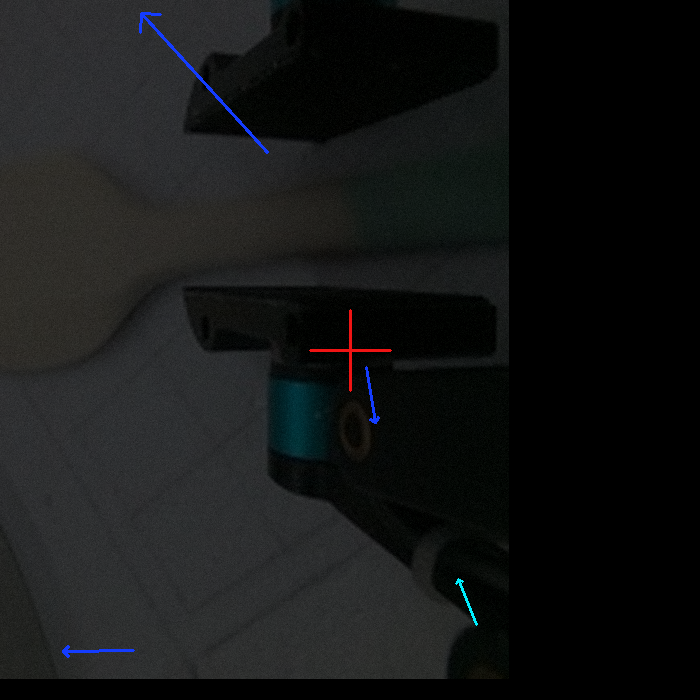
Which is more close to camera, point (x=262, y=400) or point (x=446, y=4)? Point (x=446, y=4)
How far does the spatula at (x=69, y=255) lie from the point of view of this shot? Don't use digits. Fourteen centimetres
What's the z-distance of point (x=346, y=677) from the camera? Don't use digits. Twelve centimetres
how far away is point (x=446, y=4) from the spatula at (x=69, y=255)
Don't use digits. Eight centimetres
